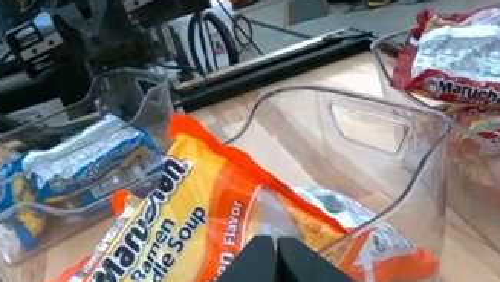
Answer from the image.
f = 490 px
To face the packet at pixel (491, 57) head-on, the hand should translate 197 millimetres to the right and 6 millimetres up.
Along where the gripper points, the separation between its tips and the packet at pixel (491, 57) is 285 millimetres.
